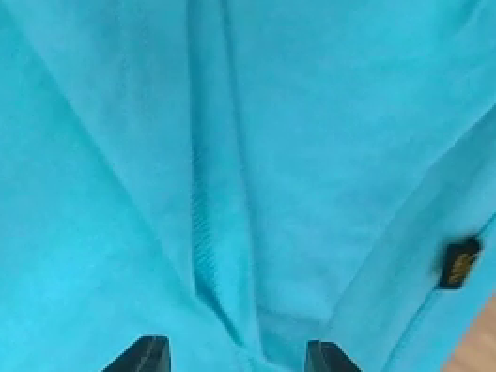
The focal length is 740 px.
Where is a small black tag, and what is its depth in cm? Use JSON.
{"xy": [463, 252], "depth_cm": 24.9}
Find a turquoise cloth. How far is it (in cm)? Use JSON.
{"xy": [15, 96], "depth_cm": 21.3}
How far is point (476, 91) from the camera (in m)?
0.226
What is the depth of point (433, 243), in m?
0.253
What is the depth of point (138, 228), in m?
0.233
